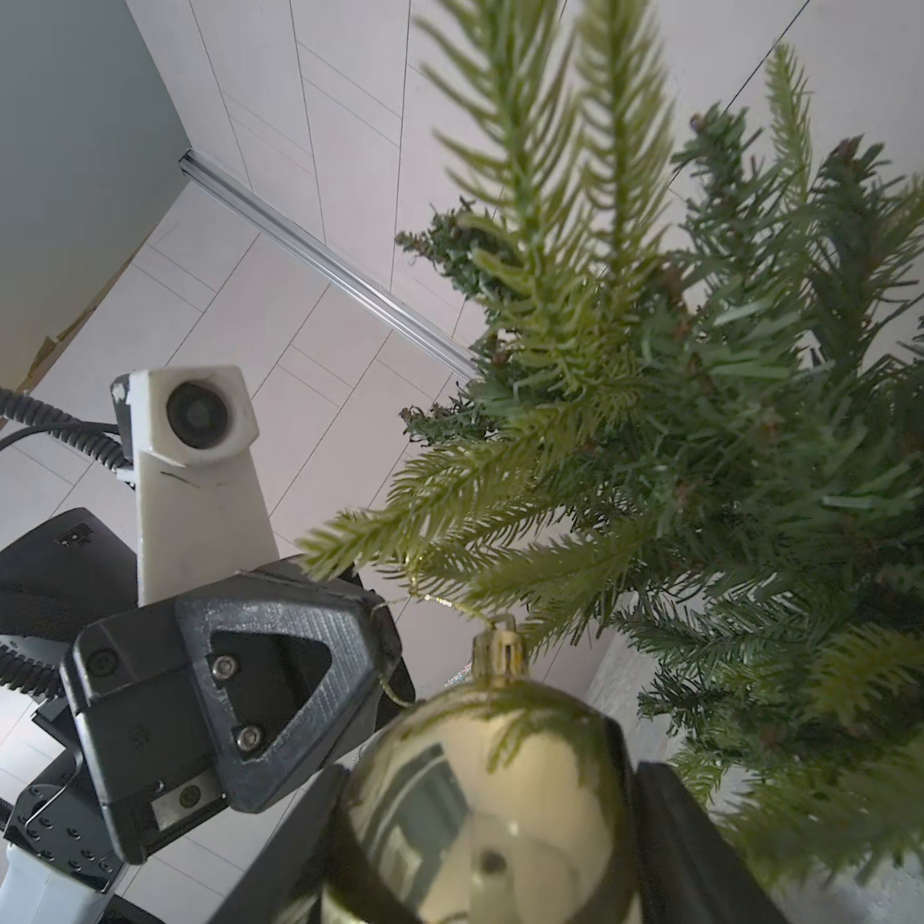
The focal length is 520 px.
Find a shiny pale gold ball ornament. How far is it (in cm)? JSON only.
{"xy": [479, 825], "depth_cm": 7.5}
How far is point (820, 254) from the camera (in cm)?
17.4
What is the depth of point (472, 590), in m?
0.17
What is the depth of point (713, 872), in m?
0.07
